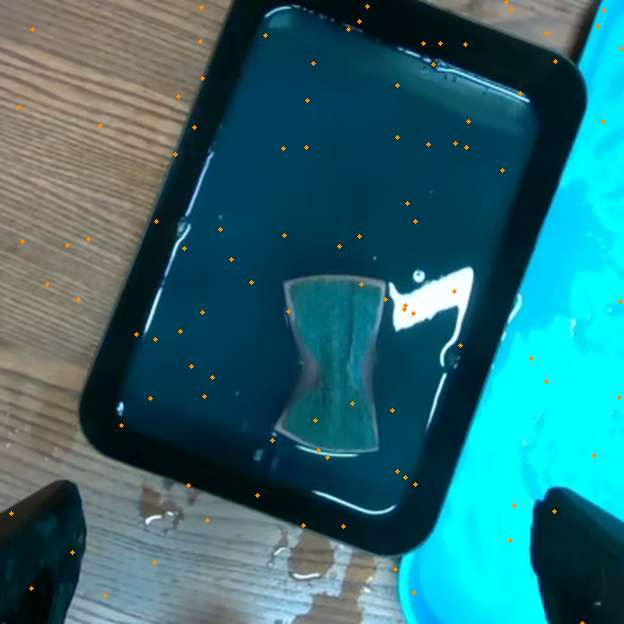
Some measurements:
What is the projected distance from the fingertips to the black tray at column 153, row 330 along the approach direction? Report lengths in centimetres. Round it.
20 cm
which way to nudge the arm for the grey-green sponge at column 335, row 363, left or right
right
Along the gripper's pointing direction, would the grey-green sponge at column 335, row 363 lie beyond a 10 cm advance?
yes
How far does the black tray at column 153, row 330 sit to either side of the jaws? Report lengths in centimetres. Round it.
9 cm to the left
